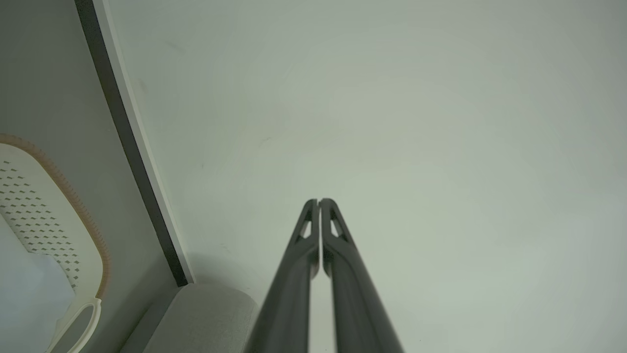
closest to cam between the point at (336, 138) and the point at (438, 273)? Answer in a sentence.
The point at (336, 138) is the nearer one.
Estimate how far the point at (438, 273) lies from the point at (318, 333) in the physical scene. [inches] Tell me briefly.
Looks like 20.5 in.
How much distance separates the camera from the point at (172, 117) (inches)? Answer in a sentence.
It's 22.5 in away.
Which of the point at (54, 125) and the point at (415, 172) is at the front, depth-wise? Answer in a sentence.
The nearer one is the point at (54, 125).
